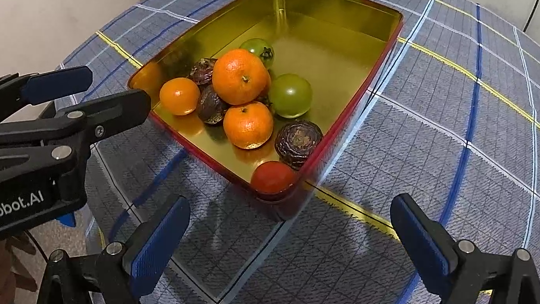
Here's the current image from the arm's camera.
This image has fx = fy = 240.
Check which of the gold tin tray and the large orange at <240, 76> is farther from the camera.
The gold tin tray
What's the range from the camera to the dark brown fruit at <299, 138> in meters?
0.17 metres
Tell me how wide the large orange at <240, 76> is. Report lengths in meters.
0.04 metres
